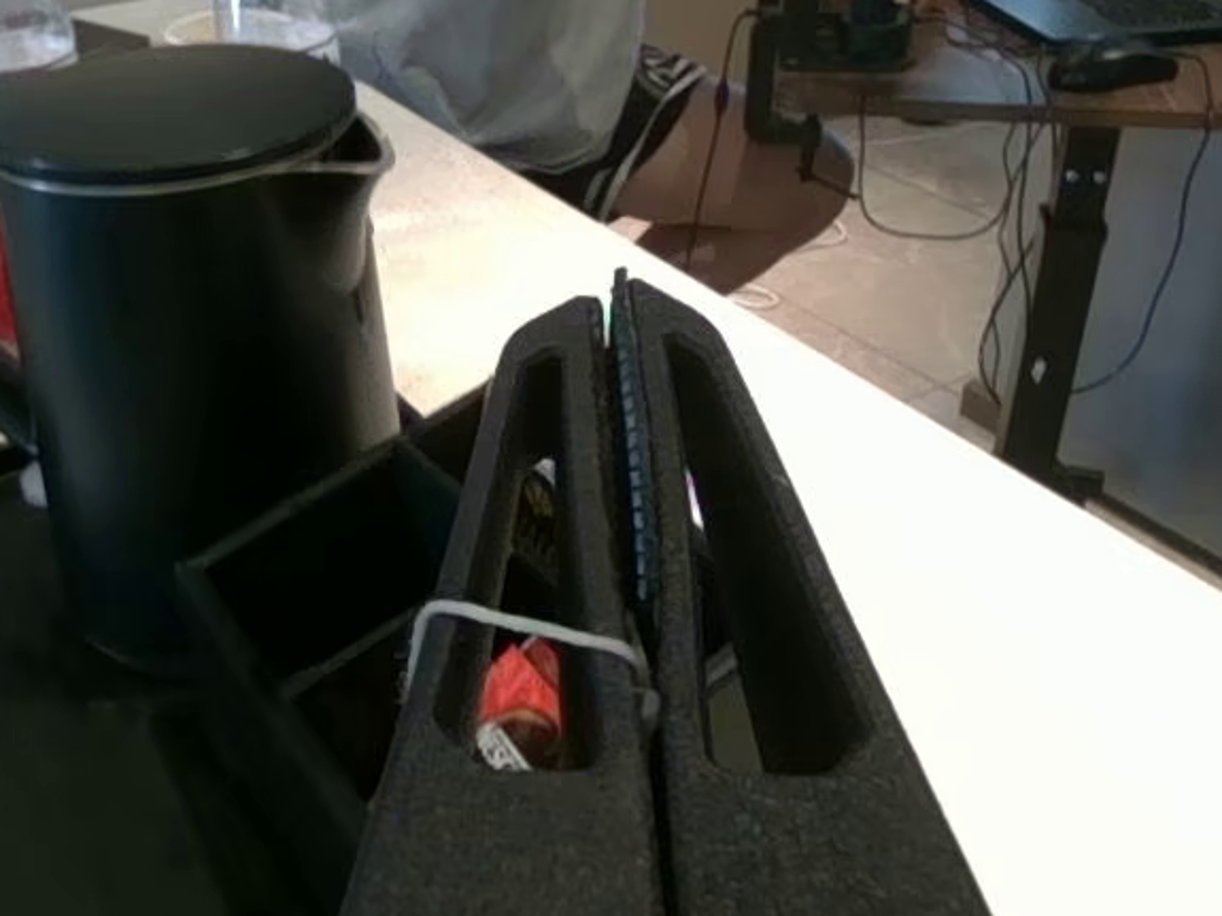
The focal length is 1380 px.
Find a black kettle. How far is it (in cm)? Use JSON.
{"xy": [185, 164], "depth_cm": 39.0}
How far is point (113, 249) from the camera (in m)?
0.399
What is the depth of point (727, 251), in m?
1.540
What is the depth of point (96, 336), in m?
0.417
